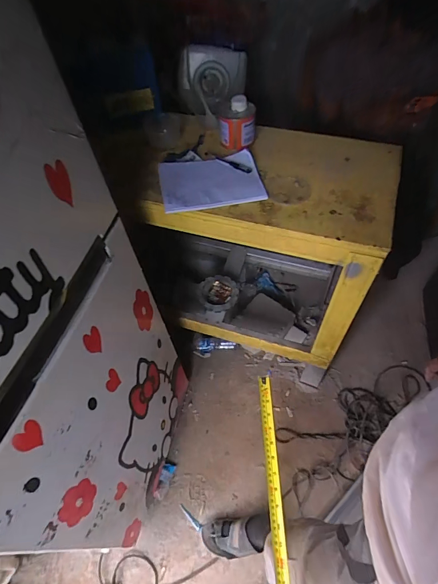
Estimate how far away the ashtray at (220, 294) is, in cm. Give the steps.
Edge pixels: (196, 293), (238, 293)
True size across the line of sight ≈ 16.0 cm
Size in pixels = 238 - 196 = 42 px
Focal length ≈ 340 px
Distance from the camera = focal length × true size / size in pixels = 340 × 16.0 / 42 = 129.5 cm
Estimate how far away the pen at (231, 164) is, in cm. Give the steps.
Edge pixels: (215, 157), (251, 171)
True size across the line of sight ≈ 10.1 cm
Size in pixels = √((251 - 215)² + (171 - 157)²) = 39 px
Distance from the camera = focal length × true size / size in pixels = 340 × 10.1 / 39 = 88.1 cm
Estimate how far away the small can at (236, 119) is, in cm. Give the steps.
Edge pixels: (237, 94), (236, 151)
True size across the line of sight ≈ 15.2 cm
Size in pixels = √((237 - 236)² + (151 - 94)²) = 57 px
Distance from the camera = focal length × true size / size in pixels = 340 × 15.2 / 57 = 90.7 cm
